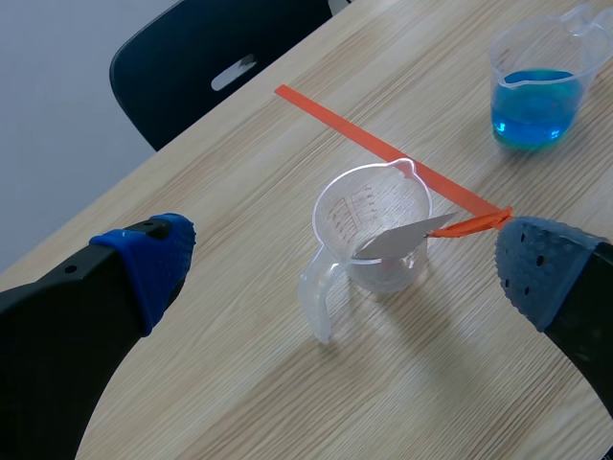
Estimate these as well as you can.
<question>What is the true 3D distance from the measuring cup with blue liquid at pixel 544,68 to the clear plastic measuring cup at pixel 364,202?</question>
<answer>Approx. 243 mm.</answer>
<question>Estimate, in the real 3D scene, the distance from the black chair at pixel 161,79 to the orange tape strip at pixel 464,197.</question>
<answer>Approx. 573 mm.</answer>
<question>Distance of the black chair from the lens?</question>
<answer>Approx. 675 mm.</answer>
